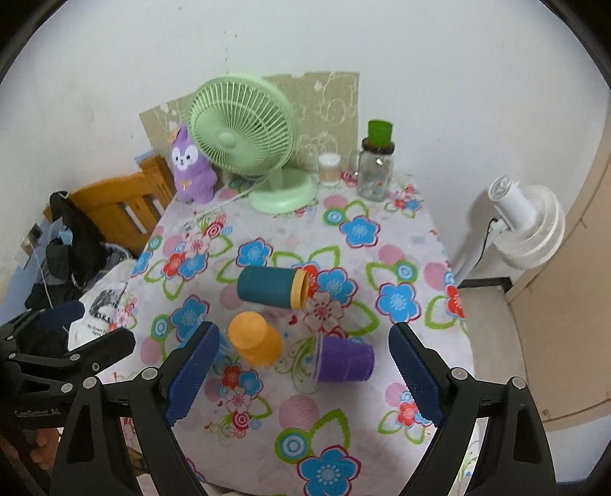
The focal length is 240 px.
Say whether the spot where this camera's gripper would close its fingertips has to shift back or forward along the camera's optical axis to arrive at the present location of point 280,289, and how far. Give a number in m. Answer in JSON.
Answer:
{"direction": "forward", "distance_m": 0.221}

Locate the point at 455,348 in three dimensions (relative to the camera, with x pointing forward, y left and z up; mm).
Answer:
(307, -249, -143)

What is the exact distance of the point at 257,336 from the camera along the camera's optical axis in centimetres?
28.0

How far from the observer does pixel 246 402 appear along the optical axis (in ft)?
0.973

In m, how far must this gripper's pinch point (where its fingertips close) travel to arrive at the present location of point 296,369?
0.232

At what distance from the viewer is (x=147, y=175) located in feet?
1.876

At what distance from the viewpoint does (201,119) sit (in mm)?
323

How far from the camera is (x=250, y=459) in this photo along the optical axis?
241 mm

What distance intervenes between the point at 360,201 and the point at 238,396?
478 millimetres

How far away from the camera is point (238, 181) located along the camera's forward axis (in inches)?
25.23

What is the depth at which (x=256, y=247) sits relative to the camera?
1.560 ft

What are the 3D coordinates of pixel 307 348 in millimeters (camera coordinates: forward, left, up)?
(343, -7, -134)

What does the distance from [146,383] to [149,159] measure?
2.331 feet

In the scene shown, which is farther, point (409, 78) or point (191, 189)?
point (191, 189)

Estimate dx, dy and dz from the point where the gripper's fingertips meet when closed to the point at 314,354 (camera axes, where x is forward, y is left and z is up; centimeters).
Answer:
(20.7, -1.6, -10.4)

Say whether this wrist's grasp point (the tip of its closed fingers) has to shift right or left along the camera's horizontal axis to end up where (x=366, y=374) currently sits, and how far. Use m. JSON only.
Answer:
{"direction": "right", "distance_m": 0.079}

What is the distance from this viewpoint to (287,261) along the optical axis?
0.448 metres

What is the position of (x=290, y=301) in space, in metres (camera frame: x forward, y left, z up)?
(0.348, 0.020, -0.061)

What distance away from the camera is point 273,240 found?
0.484 m

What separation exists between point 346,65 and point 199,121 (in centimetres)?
34.6

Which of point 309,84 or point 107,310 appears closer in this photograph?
point 309,84

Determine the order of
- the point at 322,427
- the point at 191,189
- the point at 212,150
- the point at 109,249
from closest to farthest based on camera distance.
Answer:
the point at 322,427 → the point at 212,150 → the point at 191,189 → the point at 109,249

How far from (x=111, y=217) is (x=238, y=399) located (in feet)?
2.990

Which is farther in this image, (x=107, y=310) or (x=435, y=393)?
(x=107, y=310)

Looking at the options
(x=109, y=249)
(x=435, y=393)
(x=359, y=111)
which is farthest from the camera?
(x=109, y=249)

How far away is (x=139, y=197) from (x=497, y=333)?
1812 millimetres

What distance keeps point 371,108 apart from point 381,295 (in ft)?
1.453
